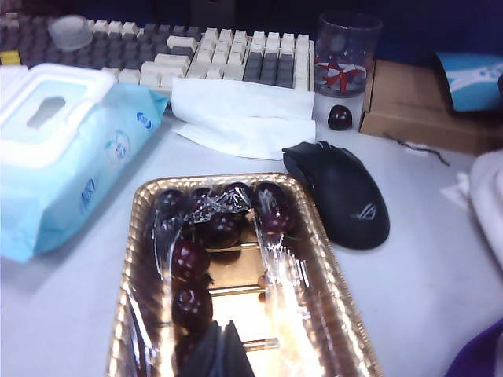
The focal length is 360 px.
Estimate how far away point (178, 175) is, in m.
0.339
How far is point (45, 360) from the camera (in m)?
0.205
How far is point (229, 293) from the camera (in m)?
0.243
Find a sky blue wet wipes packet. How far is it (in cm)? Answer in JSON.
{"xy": [75, 161], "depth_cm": 26.6}
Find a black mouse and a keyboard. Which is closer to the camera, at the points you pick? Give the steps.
Black mouse: at (342, 195), depth ≈ 28.3 cm
Keyboard: at (236, 56), depth ≈ 44.0 cm
Comparison: 28.3 < 44.0
Answer: black mouse
